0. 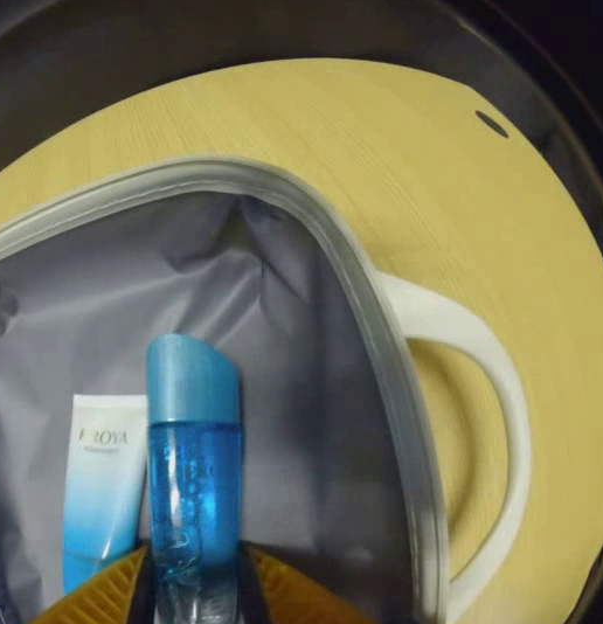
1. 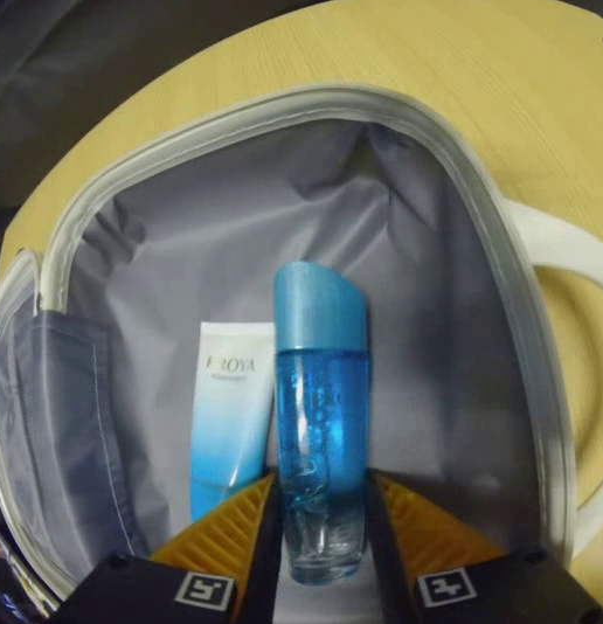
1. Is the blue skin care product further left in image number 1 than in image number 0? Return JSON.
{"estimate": "no"}
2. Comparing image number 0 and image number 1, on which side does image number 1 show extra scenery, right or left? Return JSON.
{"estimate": "left"}
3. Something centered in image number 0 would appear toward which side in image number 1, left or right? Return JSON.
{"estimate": "right"}
